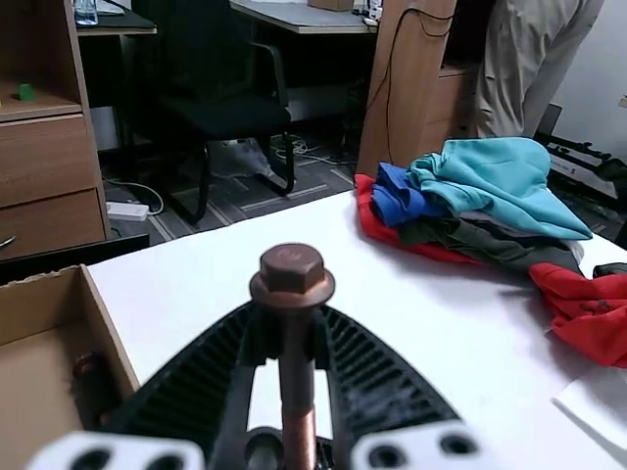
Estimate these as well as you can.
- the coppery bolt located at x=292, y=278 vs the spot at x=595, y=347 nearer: The coppery bolt located at x=292, y=278
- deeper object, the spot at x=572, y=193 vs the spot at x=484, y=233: The spot at x=572, y=193
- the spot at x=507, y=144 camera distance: 52.7 cm
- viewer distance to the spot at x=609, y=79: 261.2 cm
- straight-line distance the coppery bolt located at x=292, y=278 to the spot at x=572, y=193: 311.6 cm
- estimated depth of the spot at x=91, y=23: 136.5 cm
